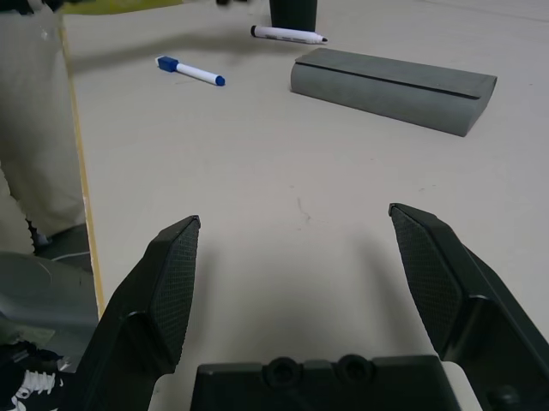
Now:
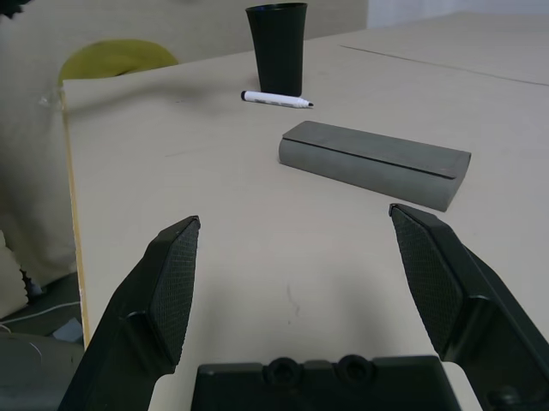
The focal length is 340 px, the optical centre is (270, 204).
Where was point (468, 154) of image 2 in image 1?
[494, 77]
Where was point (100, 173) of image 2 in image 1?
[104, 98]
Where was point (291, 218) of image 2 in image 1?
[303, 140]
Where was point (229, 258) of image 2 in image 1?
[238, 173]
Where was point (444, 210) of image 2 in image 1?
[464, 134]
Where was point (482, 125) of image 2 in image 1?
[508, 62]
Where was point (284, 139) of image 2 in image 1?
[297, 63]
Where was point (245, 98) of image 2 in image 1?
[255, 34]
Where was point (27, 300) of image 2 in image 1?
[33, 249]
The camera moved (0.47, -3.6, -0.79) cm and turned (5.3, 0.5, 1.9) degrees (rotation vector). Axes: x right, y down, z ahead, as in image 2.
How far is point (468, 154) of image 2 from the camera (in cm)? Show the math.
In image 1: (494, 77)
Lens distortion: small
With the camera's turn undone = (494, 77) rotated by (-5.3, -0.5, -1.9) degrees = (479, 105)
Parallax in y = 105 - 154 = -49 px
Pixels from centre = 105 - 204 = -99 px
Depth = (focal length × move down - pixels from centre × move ahead) / parallax = (340 × (-3.6) - (-99) × (-0.79)) / (-49) = (-1224 - 78.21) / (-49) = -1302.21 / (-49) = 26.6 cm
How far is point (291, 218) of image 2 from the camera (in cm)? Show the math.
In image 1: (303, 140)
Lens distortion: small
With the camera's turn undone = (303, 140) rotated by (-5.3, -0.5, -1.9) degrees = (298, 171)
Parallax in y = 171 - 218 = -47 px
Pixels from centre = 171 - 204 = -33 px
Depth = (focal length × move down - pixels from centre × move ahead) / parallax = (340 × (-3.6) - (-33) × (-0.79)) / (-47) = (-1224 - 26.07) / (-47) = -1250.07 / (-47) = 26.6 cm
